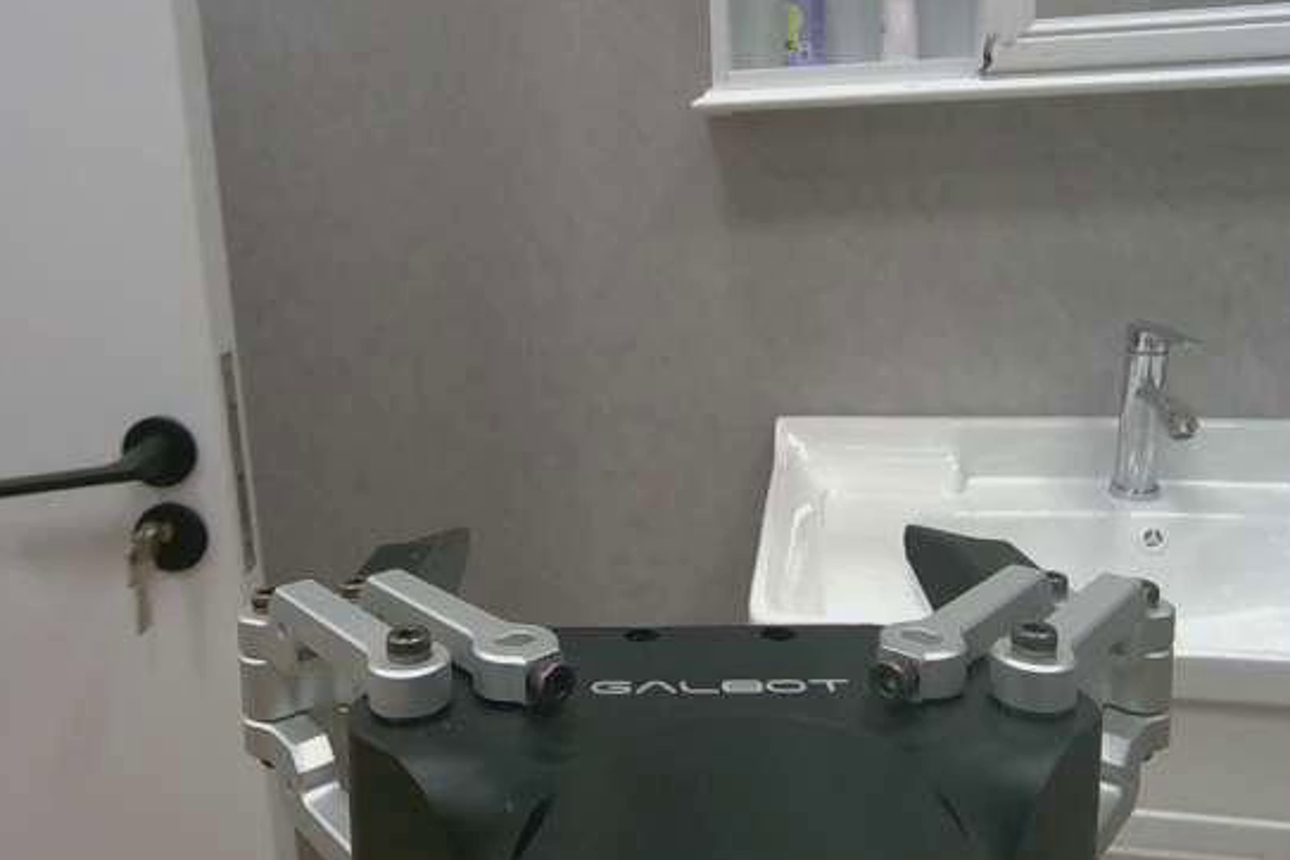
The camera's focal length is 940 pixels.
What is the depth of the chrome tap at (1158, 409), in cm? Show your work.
Actual size ≈ 19.1 cm
Edge pixels: (1149, 498), (1168, 328)
Size in pixels = √((1168 − 1149)² + (498 − 328)²) = 171 px
Distance from the camera = focal length × actual size ÷ size in pixels = 940 × 19.1 ÷ 171 = 105.0 cm
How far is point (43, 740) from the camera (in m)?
0.73
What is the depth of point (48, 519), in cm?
69.2
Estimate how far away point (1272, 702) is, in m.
0.65
